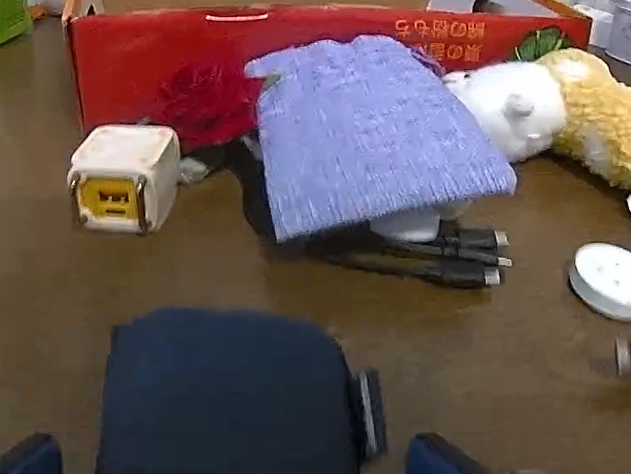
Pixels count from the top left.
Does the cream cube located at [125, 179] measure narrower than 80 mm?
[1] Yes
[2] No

[1] Yes

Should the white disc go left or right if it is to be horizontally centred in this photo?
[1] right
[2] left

[2] left

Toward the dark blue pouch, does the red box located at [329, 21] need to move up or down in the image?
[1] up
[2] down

[2] down

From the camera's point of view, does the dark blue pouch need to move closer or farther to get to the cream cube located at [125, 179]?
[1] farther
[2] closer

[1] farther

